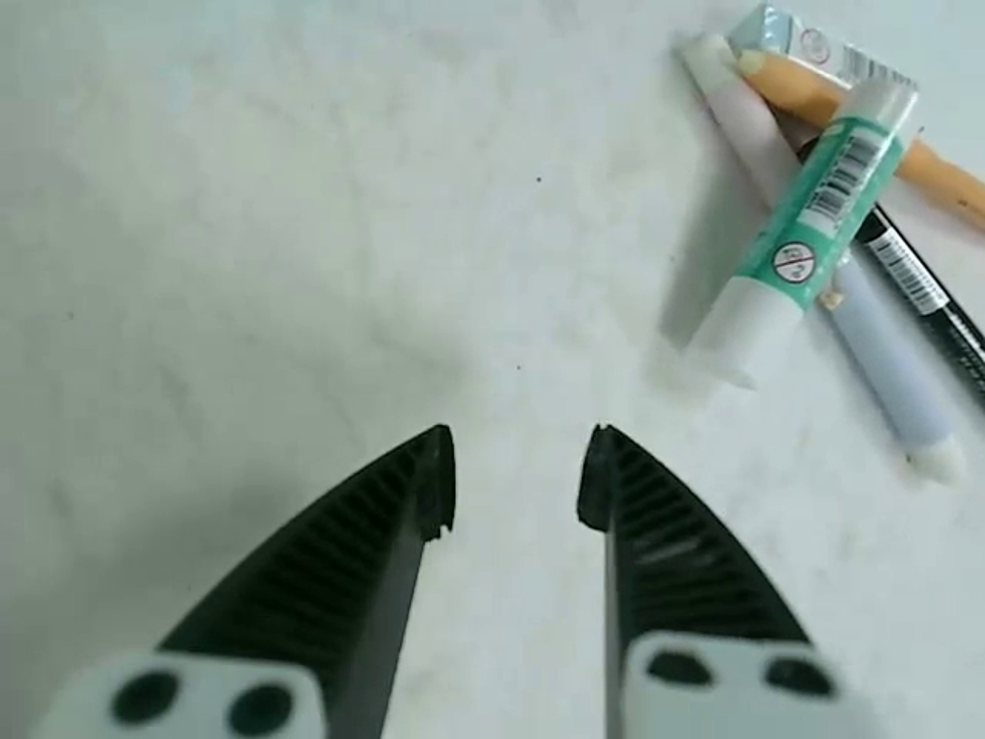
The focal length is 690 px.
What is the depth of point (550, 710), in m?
0.15
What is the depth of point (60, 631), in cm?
12.4
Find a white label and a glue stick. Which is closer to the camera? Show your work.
White label: pixel (908, 273), depth ≈ 20.3 cm
Glue stick: pixel (788, 265), depth ≈ 16.6 cm
Compare the depths: 16.6 < 20.3
Closer to the camera: glue stick
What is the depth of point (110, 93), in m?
0.14
